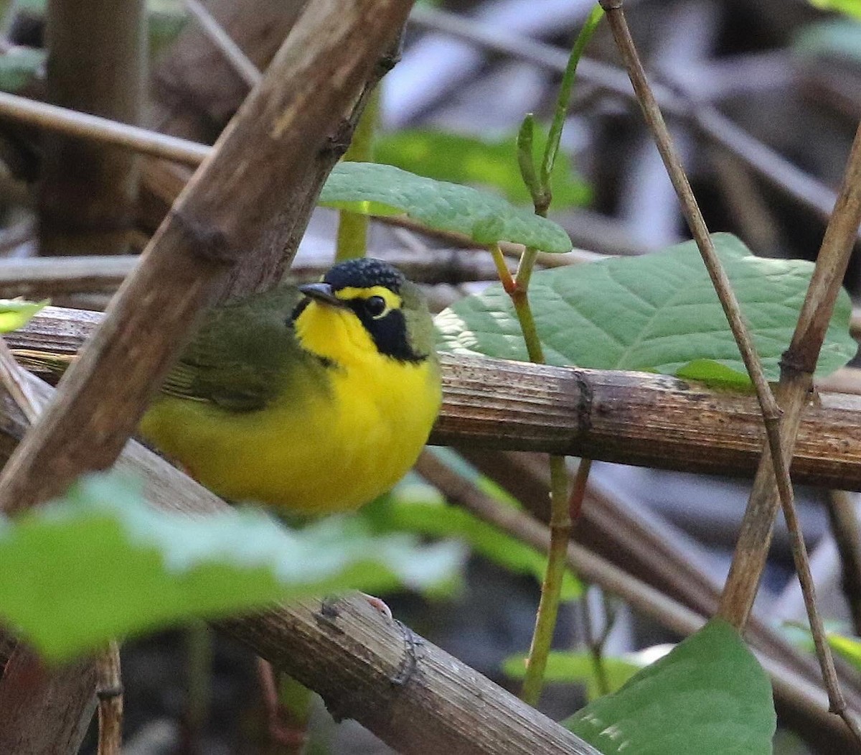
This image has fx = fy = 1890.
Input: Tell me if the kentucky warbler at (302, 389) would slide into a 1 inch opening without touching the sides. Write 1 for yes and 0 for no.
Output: 0
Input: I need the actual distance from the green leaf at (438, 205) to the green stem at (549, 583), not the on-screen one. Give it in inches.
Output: 3.0 inches
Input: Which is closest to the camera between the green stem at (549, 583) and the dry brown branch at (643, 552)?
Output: The green stem
